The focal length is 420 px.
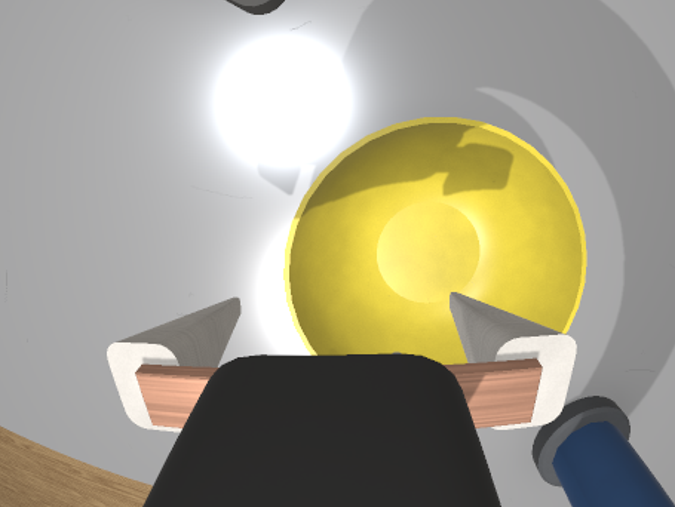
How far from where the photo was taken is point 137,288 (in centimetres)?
29.1

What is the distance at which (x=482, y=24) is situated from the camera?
0.750 ft

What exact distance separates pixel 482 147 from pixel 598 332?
0.179m

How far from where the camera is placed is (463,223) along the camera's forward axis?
0.258 meters

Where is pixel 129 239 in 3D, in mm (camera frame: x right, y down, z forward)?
(-151, -11, 281)

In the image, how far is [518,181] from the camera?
0.222 m

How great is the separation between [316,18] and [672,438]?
19.04 inches

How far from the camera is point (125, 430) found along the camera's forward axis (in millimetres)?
329

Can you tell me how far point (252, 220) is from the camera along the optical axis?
27.1cm

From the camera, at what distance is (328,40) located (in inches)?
9.42

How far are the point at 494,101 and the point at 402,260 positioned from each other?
11.8cm

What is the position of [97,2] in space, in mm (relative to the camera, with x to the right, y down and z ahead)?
(-180, -185, 238)

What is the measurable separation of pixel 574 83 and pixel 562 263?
0.122 metres

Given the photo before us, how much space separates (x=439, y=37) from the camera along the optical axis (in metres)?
0.233
